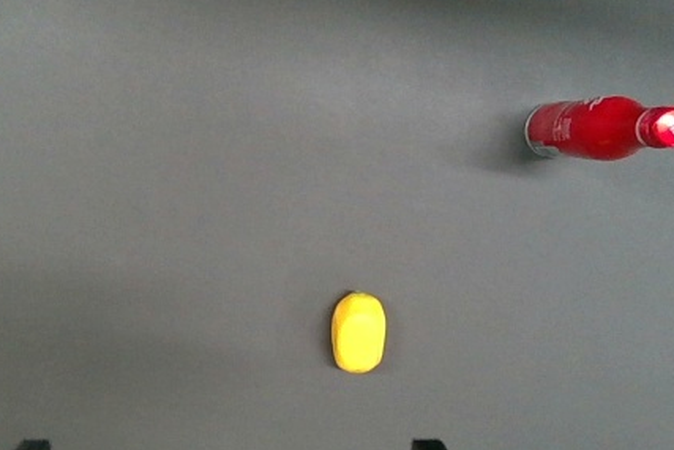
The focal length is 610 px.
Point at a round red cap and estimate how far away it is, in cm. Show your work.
Position in the image: (663, 127)
Endpoints: (665, 106), (665, 147)
Apparent size = 147 - 106 = 41 px
True size ≈ 2.8 cm
Depth = focal length · true size / apparent size = 610 · 2.8 / 41 = 41.7 cm
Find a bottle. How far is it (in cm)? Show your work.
Position in the image: (605, 127)
Endpoints: (609, 97), (609, 160)
Apparent size = 160 - 97 = 63 px
True size ≈ 4.9 cm
Depth = focal length · true size / apparent size = 610 · 4.9 / 63 = 47.4 cm
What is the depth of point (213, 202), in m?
0.60
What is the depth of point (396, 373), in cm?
62.6
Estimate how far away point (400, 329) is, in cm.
61.8
